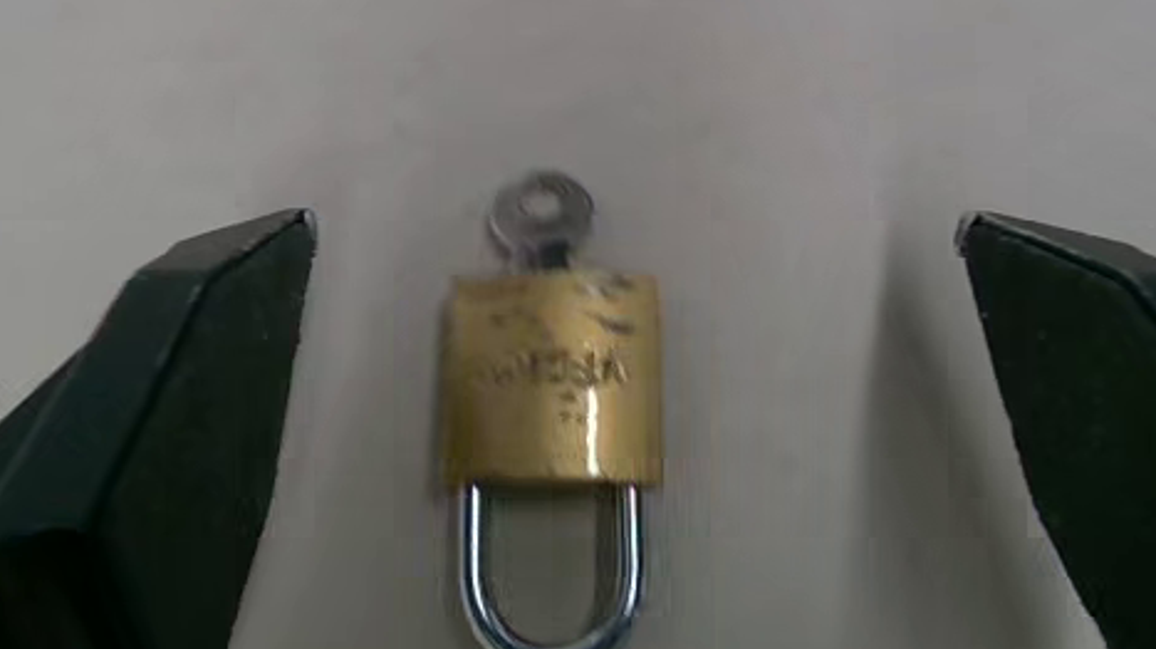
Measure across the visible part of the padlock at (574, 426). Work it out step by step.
Actual size ≈ 2.2 cm
Endpoints: (444, 426), (659, 426)
Size in the image = 659 - 444 = 215 px
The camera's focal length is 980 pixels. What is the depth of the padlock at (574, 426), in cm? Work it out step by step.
Depth = focal length · actual size / size in the image = 980 · 2.2 / 215 = 10.0 cm
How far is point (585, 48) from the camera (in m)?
0.125
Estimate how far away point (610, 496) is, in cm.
10.2
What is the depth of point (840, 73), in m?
0.121
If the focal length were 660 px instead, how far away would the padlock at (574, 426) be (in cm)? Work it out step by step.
Depth = focal length · actual size / size in the image = 660 · 2.2 / 215 = 6.8 cm
